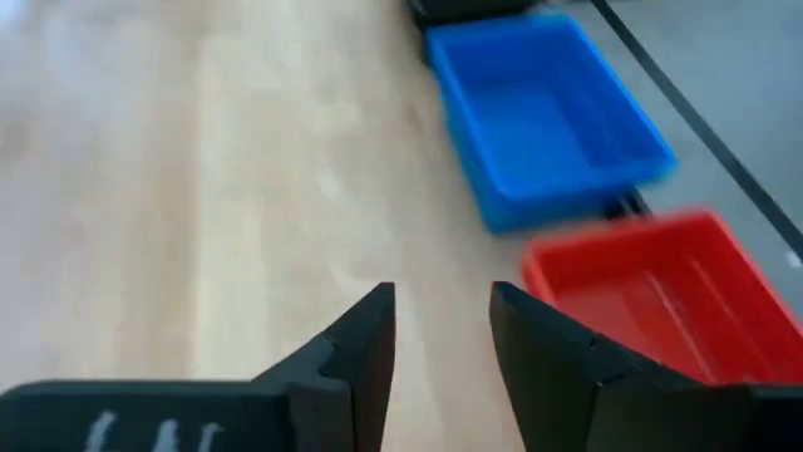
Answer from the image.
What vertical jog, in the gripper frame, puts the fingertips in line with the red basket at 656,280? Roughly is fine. Go 7 cm down.
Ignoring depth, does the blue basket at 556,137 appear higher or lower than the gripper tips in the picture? In the picture, the blue basket at 556,137 appears higher than the gripper tips.
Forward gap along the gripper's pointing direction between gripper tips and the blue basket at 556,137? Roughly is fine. 24 cm.
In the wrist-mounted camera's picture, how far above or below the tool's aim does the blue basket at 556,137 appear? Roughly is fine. A correction of 1 cm up.
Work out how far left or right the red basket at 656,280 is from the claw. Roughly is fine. Something like 15 cm to the right.
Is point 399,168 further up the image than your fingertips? Yes.
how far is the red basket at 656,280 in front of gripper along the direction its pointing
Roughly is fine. 14 cm ahead.
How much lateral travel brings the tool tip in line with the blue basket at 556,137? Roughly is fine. Approximately 11 cm to the right.
